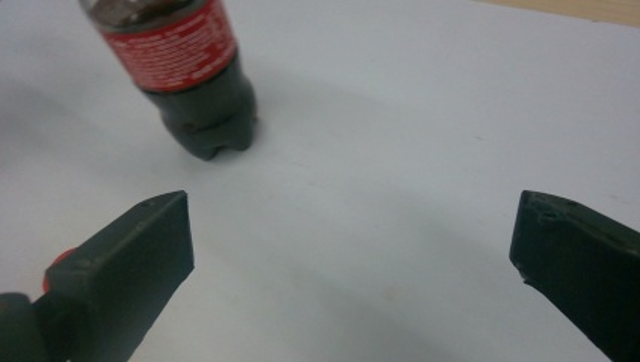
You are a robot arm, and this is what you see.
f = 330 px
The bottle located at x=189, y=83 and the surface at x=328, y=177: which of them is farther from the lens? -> surface at x=328, y=177
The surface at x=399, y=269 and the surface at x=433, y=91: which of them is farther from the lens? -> surface at x=433, y=91
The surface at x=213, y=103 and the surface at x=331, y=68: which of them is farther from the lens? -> surface at x=331, y=68
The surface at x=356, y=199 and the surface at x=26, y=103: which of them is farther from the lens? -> surface at x=26, y=103
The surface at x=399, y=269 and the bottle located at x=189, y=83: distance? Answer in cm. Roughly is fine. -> 14
